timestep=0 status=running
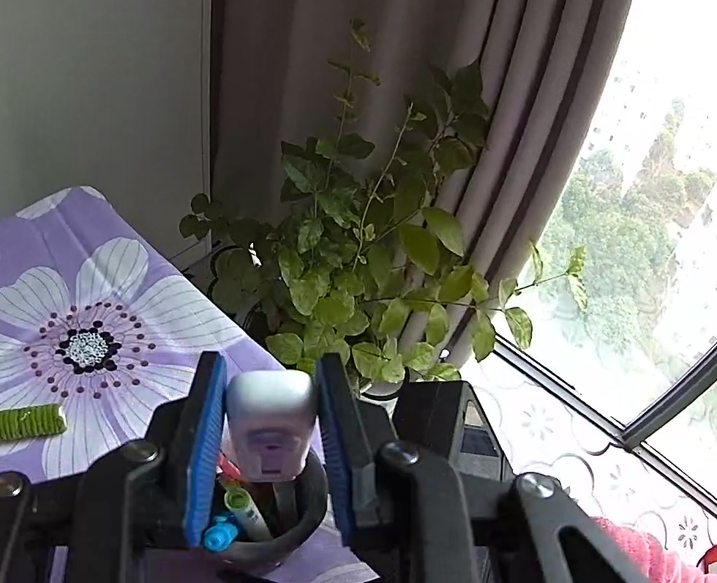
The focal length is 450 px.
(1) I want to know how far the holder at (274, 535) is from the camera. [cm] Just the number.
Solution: 18.9
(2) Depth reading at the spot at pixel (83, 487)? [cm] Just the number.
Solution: 6.1
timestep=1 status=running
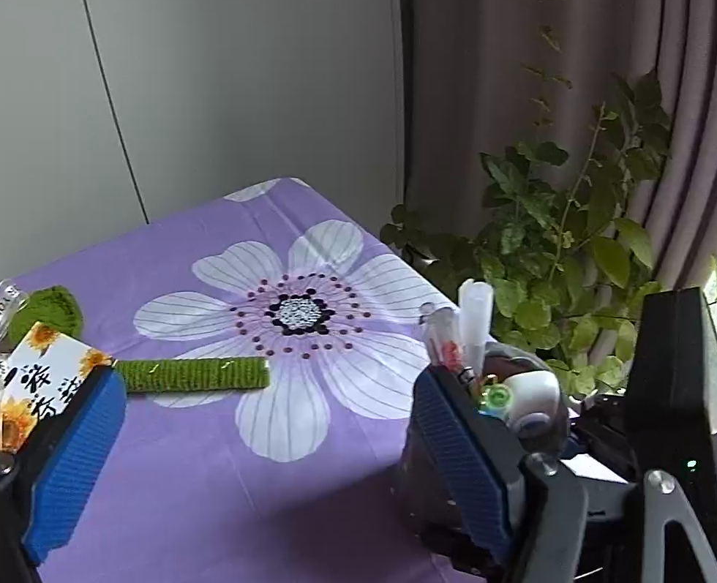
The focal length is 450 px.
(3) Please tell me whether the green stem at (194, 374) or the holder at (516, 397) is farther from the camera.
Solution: green stem
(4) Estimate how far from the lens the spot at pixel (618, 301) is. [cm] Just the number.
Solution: 59.9
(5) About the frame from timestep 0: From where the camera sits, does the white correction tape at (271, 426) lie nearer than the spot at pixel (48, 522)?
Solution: no
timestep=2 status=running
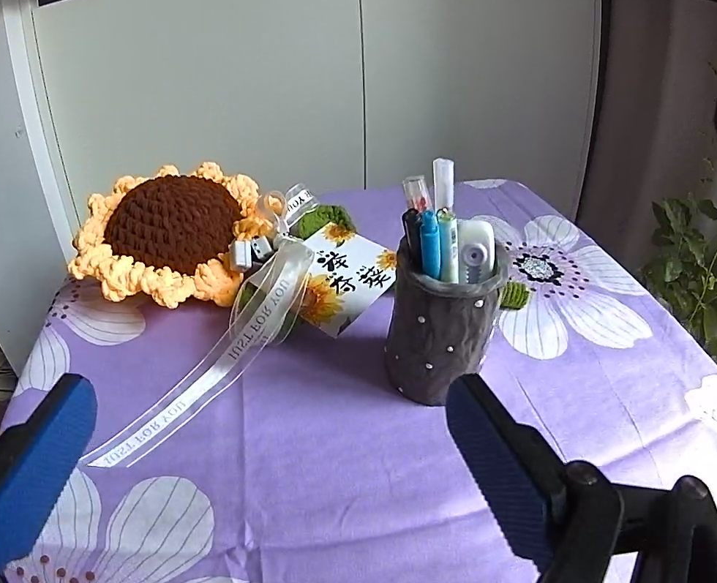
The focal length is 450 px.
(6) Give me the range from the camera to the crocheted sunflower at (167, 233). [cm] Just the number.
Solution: 35.0
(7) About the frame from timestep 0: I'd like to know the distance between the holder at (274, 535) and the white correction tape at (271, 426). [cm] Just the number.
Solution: 10.9
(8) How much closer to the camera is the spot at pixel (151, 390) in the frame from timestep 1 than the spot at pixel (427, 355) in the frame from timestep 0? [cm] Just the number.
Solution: 31.0
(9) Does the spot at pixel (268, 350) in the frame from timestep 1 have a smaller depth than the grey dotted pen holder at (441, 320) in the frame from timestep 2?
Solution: no
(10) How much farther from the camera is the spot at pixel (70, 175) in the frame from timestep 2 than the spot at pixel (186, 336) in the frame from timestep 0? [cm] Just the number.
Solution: 27.9
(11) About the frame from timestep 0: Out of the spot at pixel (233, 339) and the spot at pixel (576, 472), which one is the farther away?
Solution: spot at pixel (576, 472)
